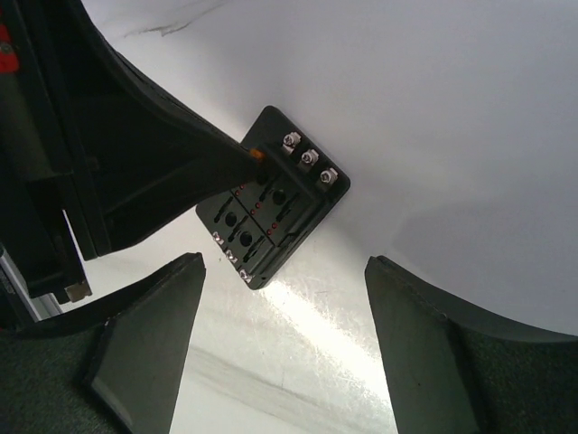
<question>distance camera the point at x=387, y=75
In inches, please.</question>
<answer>About 6.7 in</answer>
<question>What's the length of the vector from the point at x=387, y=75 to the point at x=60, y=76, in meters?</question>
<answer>About 0.139 m</answer>
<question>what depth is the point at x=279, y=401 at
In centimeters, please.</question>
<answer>About 20.1 cm</answer>
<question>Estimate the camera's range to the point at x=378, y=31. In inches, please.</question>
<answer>About 6.8 in</answer>
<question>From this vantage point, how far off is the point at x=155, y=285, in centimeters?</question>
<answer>About 10.3 cm</answer>
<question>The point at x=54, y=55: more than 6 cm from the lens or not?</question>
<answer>Yes</answer>
